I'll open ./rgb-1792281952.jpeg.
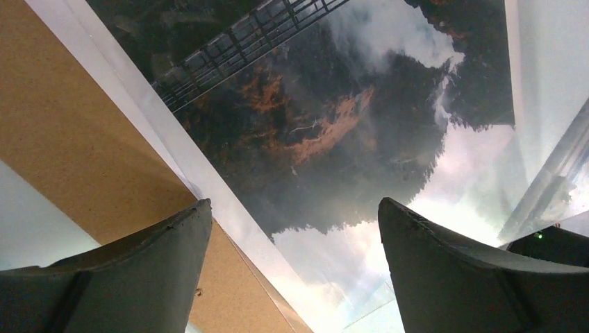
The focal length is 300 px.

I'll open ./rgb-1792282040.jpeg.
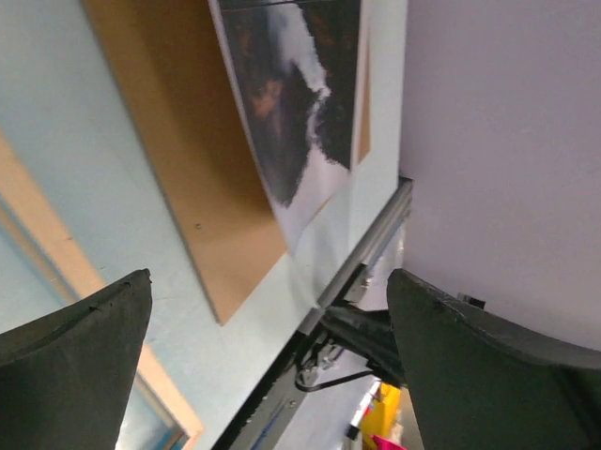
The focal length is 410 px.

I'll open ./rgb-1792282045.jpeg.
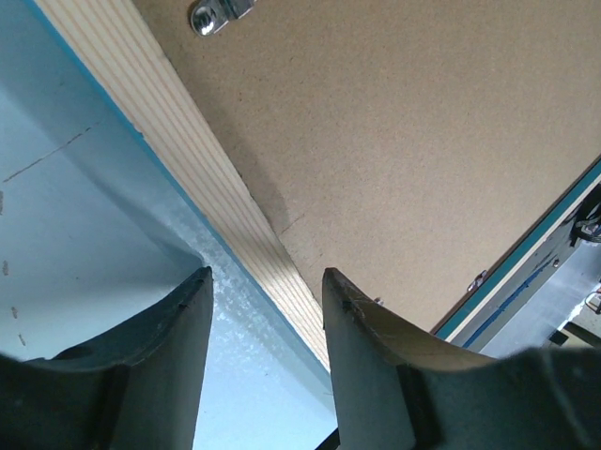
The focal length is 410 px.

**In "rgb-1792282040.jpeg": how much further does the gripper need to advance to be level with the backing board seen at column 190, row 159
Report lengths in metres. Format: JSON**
{"value_m": 0.126}

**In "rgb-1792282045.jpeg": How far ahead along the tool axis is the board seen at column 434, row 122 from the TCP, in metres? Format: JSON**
{"value_m": 0.078}

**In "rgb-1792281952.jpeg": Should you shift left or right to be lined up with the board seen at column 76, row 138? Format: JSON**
{"value": "left"}

